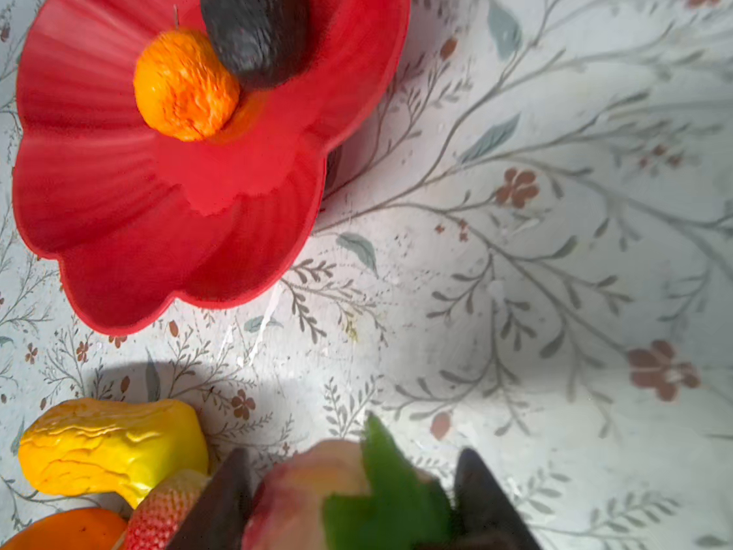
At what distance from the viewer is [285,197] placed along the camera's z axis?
0.705 feet

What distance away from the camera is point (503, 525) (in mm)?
79

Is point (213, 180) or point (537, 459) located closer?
point (537, 459)

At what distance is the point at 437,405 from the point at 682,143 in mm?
127

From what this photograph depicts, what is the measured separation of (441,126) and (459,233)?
0.04 metres

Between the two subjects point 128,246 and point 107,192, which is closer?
point 128,246

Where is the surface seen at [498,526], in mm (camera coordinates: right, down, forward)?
(22, 39, 79)

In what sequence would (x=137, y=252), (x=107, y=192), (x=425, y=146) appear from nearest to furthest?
(x=425, y=146), (x=137, y=252), (x=107, y=192)

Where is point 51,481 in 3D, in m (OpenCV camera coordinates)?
(-0.158, 0.095, 0.229)

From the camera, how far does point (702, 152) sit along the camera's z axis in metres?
0.15

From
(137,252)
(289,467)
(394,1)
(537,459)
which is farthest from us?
(137,252)

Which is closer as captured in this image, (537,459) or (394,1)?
(394,1)

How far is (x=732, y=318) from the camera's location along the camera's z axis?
14.5 centimetres

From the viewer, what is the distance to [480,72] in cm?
18.2

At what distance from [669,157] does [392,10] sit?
10.9 cm

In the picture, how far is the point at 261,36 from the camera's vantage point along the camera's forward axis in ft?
0.60

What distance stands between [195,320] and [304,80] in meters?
0.14

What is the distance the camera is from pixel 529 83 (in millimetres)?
174

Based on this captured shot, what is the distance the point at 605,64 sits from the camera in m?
0.16

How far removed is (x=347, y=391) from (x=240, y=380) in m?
0.06

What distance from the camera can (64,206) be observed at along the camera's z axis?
249mm

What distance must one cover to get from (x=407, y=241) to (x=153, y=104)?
140 millimetres

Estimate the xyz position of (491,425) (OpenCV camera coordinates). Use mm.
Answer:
(47, 52, 177)
